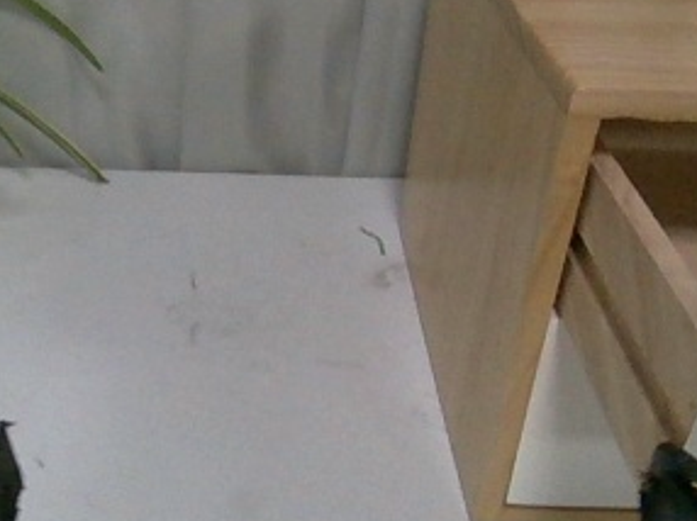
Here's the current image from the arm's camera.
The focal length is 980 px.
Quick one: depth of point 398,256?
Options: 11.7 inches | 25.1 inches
25.1 inches
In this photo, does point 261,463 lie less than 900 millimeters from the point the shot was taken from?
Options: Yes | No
Yes
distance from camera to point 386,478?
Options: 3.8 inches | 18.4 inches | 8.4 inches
18.4 inches
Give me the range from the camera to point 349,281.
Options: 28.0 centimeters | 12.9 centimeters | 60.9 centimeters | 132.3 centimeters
60.9 centimeters
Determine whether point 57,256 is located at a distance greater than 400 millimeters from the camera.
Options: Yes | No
Yes
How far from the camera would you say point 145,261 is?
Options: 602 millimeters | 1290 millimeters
602 millimeters
